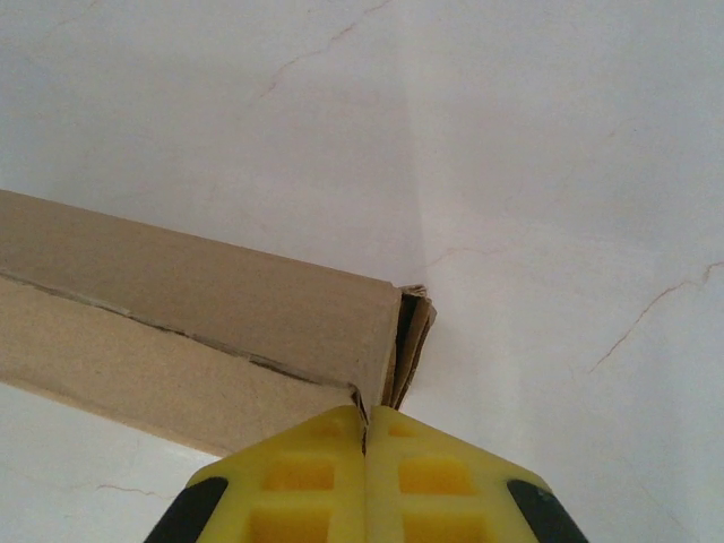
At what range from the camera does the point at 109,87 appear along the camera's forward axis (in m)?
0.32

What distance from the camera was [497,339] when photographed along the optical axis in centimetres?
25.7

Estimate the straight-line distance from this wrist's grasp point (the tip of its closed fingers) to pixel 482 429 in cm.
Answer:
18.1

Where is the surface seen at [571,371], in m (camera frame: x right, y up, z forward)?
(0.119, -0.056, 0.248)

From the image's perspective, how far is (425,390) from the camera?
0.26m

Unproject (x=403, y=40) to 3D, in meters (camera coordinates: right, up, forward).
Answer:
(0.028, 0.152, 0.289)

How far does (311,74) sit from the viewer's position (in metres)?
0.30

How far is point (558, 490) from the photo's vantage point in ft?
0.79

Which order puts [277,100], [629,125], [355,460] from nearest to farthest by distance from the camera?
[355,460], [629,125], [277,100]

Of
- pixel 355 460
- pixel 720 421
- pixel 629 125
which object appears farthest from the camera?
pixel 629 125

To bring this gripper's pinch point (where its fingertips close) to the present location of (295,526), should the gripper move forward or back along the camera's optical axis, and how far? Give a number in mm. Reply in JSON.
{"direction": "back", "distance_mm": 35}

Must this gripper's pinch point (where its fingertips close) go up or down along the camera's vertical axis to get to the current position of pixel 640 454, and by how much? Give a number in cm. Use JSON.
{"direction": "down", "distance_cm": 6.5}

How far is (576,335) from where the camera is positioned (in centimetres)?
25.0

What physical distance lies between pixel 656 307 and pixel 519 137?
12.4cm

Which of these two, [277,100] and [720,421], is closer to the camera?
[720,421]

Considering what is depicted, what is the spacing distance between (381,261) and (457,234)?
48mm

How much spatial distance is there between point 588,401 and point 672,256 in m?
0.09

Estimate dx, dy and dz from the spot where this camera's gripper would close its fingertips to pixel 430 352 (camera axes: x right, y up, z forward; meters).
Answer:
(0.040, -0.014, 0.168)

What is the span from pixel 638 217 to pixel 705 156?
0.166ft

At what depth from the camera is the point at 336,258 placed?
279 millimetres

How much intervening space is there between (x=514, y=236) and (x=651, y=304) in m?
0.08

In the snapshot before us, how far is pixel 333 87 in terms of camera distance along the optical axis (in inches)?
11.55

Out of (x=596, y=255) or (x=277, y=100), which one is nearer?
(x=596, y=255)

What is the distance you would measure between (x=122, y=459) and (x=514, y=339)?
25.8 cm

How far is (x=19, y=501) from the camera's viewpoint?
11.59 inches

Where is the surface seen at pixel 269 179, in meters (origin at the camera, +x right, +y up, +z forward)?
(-0.059, 0.061, 0.293)
